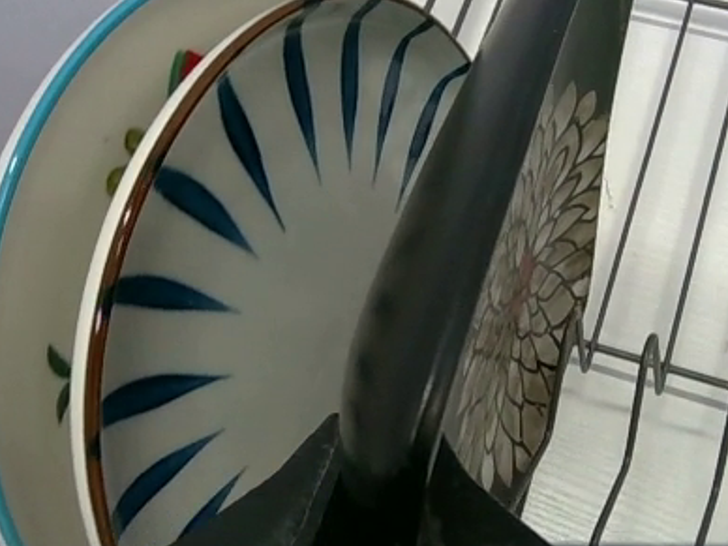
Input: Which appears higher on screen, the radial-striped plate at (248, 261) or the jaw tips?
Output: The radial-striped plate at (248, 261) is higher in the picture.
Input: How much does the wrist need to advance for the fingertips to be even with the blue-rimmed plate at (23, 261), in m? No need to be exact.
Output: 0.02 m from the fingertips.
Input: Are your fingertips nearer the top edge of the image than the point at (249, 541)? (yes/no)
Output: Yes.
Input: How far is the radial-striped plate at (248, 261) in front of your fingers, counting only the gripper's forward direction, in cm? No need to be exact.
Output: About 5 cm, forward only.
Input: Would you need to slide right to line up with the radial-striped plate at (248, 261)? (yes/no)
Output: no
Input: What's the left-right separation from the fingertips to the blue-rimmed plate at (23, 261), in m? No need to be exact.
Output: For the blue-rimmed plate at (23, 261): 0.07 m to the left.
